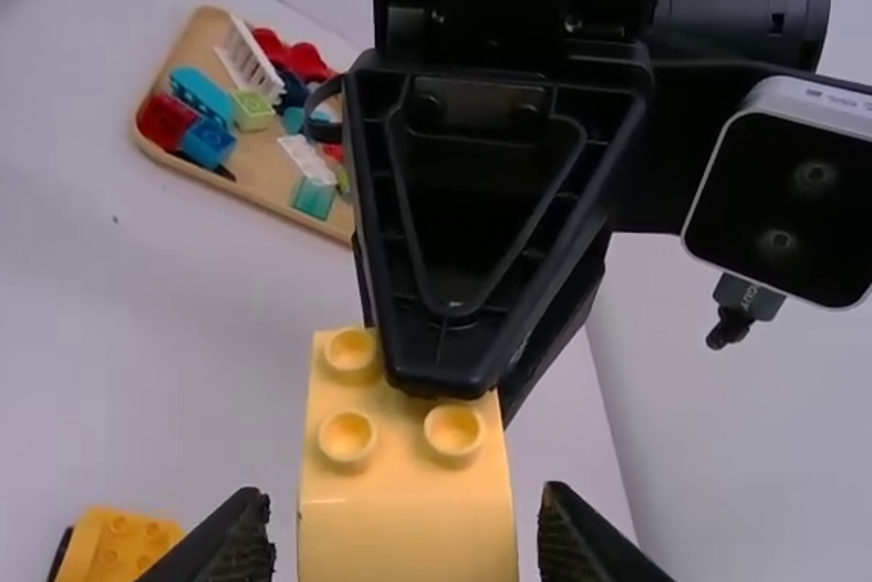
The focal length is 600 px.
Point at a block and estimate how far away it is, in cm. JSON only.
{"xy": [407, 570], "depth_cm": 8.5}
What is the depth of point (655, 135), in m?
0.15
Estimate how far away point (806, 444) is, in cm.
45.6
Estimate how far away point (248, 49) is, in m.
0.59
